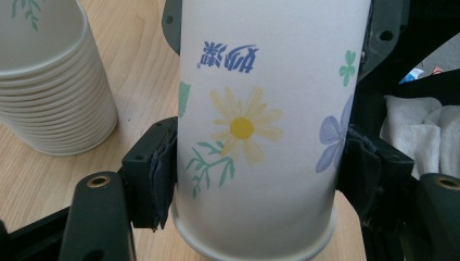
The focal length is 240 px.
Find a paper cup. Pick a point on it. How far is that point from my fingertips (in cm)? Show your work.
Where the fingertips would meet: at (250, 146), depth ≈ 11.4 cm
Paper cup: at (270, 51), depth ≈ 5.8 cm
Ahead = object depth - fingertip depth = 5.8 - 11.4 = -5.6 cm
Right of the fingertips ≈ 0.0 cm
Down from the fingertips ≈ -2.7 cm
Distance = √(ahead² + right² + down²) = √((-5.6)² + 0.0² + (-2.7)²) = 6.2 cm
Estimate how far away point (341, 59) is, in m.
0.062
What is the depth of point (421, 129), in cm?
22.9
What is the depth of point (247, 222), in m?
0.073
